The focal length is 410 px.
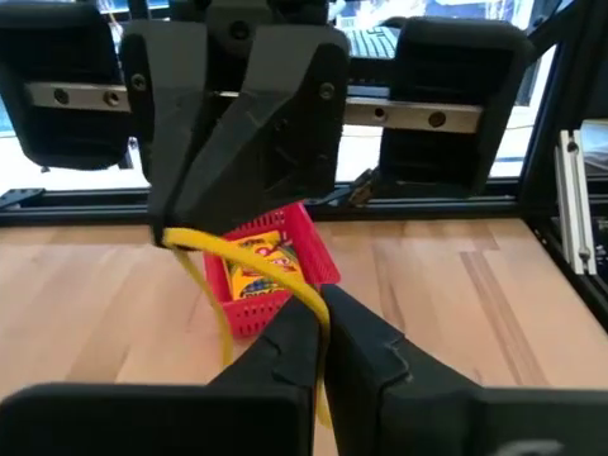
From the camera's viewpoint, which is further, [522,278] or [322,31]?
[522,278]

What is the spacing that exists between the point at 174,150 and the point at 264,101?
0.032 metres

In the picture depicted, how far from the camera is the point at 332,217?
53.2 centimetres

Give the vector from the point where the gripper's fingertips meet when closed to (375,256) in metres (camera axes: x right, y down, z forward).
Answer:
(0.077, 0.012, 0.362)

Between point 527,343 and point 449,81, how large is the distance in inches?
11.71

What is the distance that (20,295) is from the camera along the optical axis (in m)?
0.434

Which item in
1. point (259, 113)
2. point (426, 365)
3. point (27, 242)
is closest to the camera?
point (426, 365)

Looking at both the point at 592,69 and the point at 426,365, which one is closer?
the point at 426,365

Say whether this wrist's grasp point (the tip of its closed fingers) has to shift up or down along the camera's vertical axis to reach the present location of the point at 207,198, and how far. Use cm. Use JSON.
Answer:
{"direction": "up", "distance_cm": 2.7}

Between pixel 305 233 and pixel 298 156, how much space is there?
277 mm

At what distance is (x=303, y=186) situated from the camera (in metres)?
0.151

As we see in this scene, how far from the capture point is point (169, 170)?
94 mm

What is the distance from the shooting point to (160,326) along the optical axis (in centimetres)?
39.2

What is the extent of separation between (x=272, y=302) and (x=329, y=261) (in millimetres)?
66

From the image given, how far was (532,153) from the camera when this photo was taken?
47.7cm

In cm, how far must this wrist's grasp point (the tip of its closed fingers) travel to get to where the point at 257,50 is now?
7.9

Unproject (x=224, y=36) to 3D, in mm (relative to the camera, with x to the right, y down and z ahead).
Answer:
(-28, -68, 143)

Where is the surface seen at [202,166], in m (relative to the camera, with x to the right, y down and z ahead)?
(-0.024, -0.015, 0.097)

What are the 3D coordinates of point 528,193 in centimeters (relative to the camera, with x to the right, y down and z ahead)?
(26.5, -4.1, 50.1)

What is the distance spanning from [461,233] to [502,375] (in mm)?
201

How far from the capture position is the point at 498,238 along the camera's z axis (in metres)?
0.491

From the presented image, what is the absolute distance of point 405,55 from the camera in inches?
5.69

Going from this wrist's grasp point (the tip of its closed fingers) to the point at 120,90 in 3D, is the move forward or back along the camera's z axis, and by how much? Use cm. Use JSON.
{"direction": "forward", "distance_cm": 4.2}

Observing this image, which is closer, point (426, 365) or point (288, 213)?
point (426, 365)

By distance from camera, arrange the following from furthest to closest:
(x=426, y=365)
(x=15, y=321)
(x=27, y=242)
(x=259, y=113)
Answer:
(x=27, y=242) > (x=15, y=321) > (x=259, y=113) > (x=426, y=365)

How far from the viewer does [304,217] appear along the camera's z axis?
1.393ft

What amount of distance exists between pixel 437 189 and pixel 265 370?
122mm
